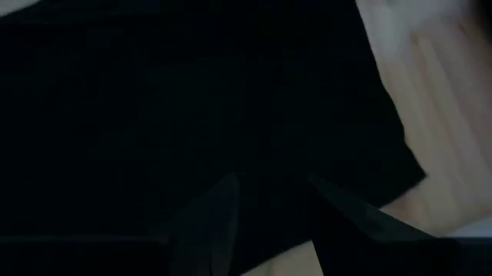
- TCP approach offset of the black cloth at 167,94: 0.16 m
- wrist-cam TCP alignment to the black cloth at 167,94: 0.09 m to the left and 0.01 m up
